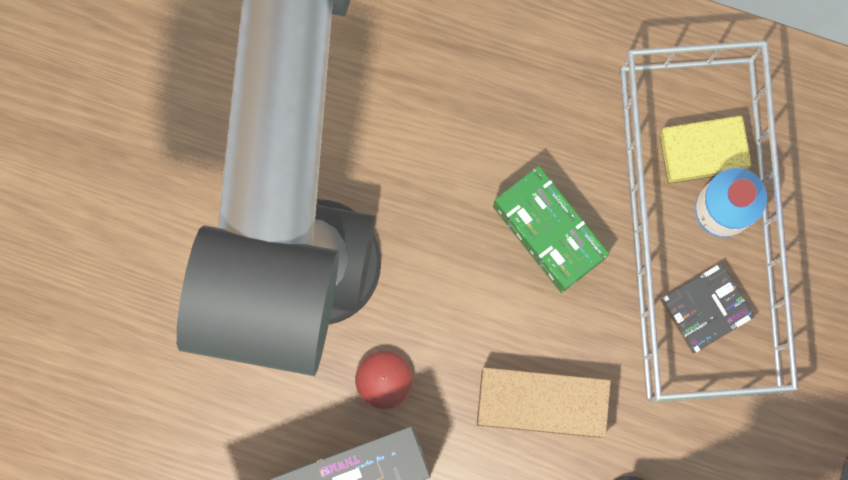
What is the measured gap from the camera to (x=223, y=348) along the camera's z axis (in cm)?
166.0

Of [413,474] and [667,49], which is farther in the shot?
[667,49]

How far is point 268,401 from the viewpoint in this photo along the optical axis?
7.465 ft

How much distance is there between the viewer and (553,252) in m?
2.221

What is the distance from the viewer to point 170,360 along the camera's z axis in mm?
2281

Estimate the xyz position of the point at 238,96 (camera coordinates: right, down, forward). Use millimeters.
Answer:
(-165, -128, 1761)

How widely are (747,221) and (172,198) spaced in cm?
66.0

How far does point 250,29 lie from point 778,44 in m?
0.779

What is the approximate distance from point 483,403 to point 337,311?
0.662 ft

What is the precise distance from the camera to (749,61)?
230.7cm

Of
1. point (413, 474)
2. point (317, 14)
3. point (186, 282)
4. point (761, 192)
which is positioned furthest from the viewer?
point (761, 192)

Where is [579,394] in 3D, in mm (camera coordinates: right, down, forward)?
(172, 171, 2189)

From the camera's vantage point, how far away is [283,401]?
2275mm

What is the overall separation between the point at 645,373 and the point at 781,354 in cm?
15.9

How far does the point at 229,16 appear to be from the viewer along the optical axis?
7.625 ft

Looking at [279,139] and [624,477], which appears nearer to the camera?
[279,139]

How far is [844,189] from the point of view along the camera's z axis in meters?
2.298
